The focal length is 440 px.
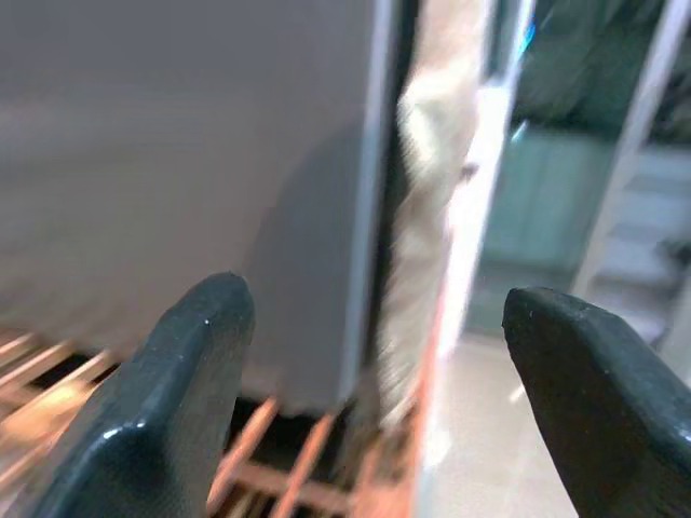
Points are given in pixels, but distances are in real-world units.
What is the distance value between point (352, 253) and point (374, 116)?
0.088m

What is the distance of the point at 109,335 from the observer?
405 millimetres

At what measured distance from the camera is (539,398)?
0.086 meters

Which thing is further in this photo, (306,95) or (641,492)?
(306,95)

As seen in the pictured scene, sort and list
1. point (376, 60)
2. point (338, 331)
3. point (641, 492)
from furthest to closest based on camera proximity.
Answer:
point (338, 331) > point (376, 60) > point (641, 492)

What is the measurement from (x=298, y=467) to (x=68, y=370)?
24.9 centimetres

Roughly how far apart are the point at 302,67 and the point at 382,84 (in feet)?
0.155

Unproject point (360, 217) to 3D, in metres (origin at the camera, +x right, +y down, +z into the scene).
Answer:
(0.007, -0.026, 0.276)

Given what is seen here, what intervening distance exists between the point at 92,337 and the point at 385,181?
326 millimetres

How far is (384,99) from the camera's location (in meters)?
0.242

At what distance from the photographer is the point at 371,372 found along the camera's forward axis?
329mm

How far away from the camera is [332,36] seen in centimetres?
23.6

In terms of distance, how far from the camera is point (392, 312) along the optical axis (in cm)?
28.8

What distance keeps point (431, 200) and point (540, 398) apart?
17.9 centimetres

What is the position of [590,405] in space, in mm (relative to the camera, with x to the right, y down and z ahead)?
(38, 23, 69)

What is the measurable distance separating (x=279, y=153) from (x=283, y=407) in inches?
8.58

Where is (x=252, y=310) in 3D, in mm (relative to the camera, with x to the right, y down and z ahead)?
(-22, 11, 99)

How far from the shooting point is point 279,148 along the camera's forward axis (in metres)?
0.273

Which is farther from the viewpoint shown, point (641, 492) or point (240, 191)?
point (240, 191)

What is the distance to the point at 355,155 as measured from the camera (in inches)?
10.22

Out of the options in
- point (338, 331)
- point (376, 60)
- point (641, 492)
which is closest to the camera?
point (641, 492)

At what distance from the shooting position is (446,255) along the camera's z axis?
0.284 m
